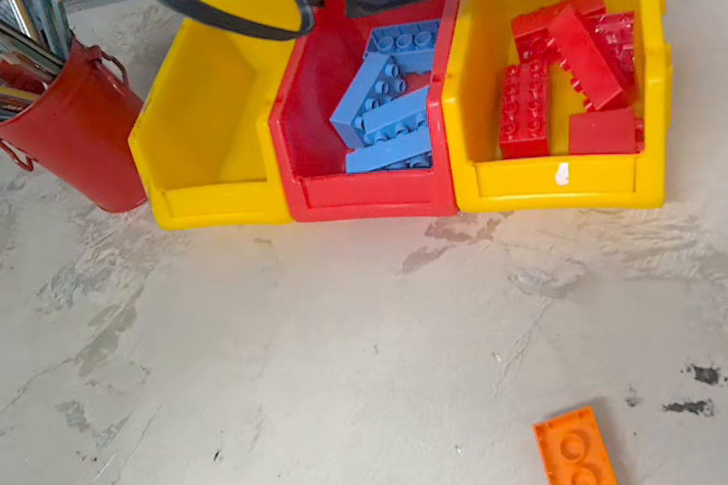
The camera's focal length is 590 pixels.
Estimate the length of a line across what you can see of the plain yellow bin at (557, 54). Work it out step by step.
Physical span ~ 12.1 cm
Edge pixels: (450, 57), (670, 52)
Span in the image = sqrt((670 - 450)**2 + (57 - 52)**2) = 220 px
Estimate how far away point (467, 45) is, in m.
0.347
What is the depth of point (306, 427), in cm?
35.9
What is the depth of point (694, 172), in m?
0.353
